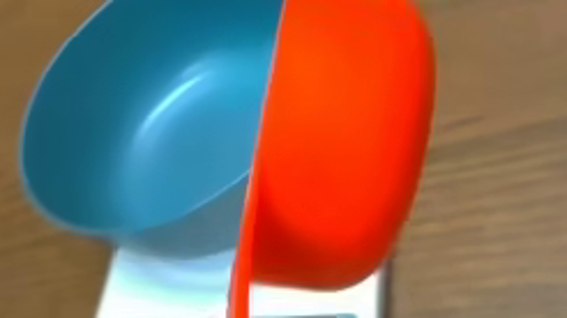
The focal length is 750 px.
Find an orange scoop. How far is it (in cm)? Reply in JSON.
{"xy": [351, 84], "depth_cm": 11.8}
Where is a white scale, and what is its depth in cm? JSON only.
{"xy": [162, 303], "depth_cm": 38.4}
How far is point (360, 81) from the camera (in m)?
0.12
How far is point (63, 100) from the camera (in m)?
0.40
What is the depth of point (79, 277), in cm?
45.0
